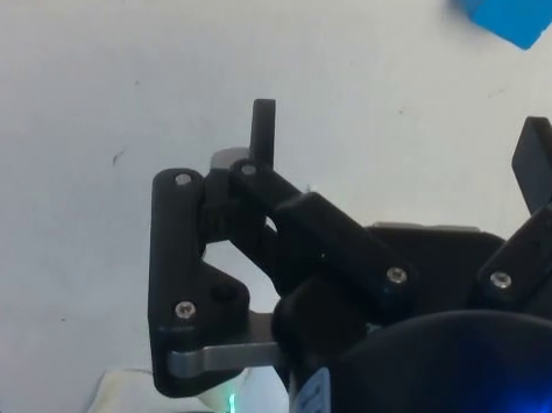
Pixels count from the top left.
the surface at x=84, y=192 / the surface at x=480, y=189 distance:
333 millimetres
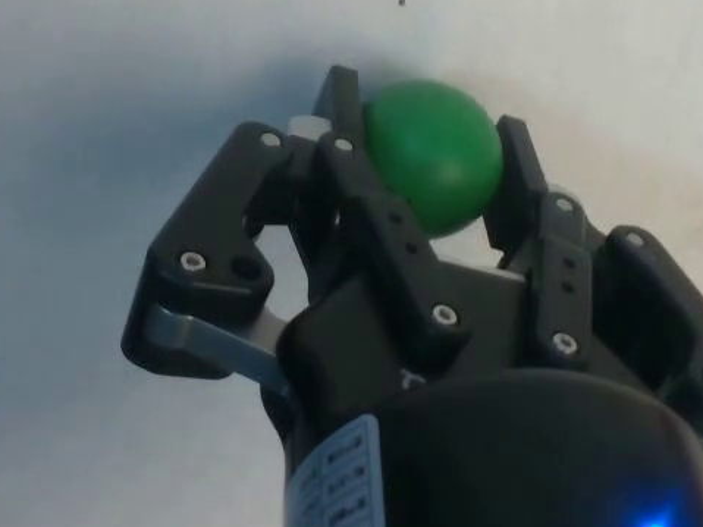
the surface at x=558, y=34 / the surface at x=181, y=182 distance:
129 millimetres
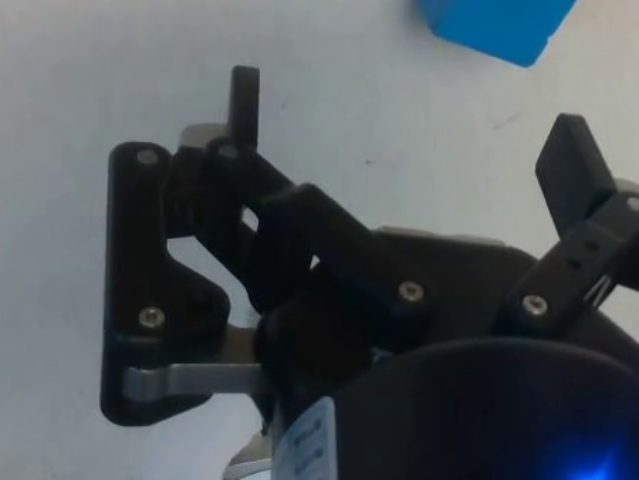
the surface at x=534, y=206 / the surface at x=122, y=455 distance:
339 millimetres
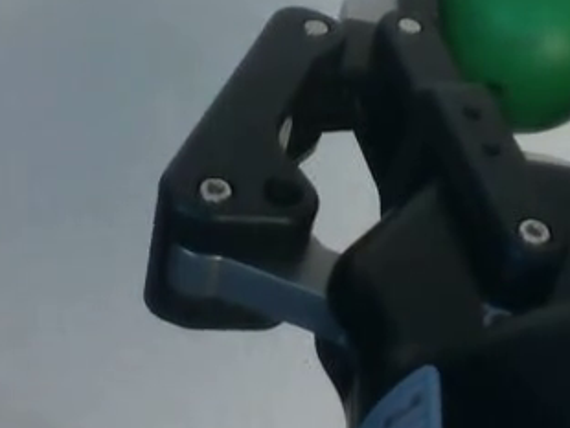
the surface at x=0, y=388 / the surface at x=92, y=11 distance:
242 millimetres
